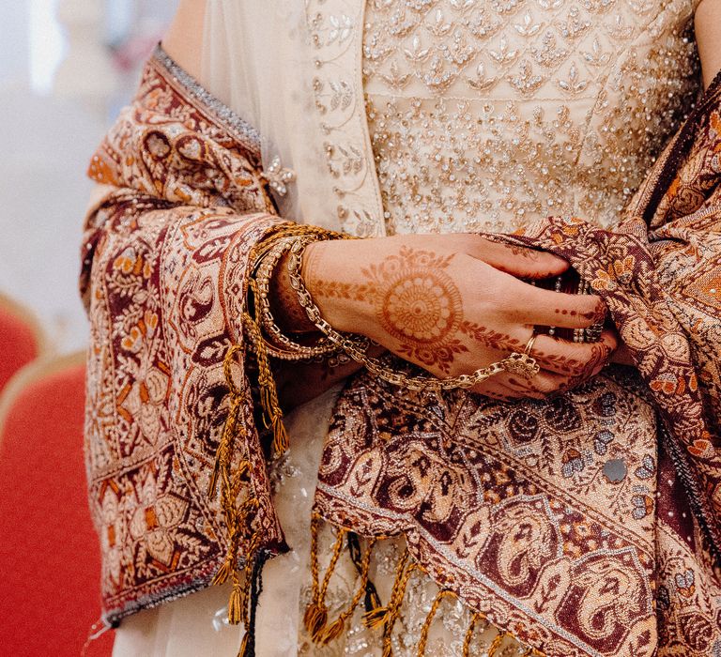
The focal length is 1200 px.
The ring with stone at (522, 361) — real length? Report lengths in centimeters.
2.4 centimeters

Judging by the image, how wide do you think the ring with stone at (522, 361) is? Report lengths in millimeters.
17 millimeters

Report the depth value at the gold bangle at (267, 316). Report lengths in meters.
0.670 meters

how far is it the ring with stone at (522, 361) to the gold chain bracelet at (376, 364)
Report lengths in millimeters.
90 millimeters

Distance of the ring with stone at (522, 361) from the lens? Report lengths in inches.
25.0 inches

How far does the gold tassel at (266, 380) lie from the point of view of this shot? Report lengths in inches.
26.3 inches

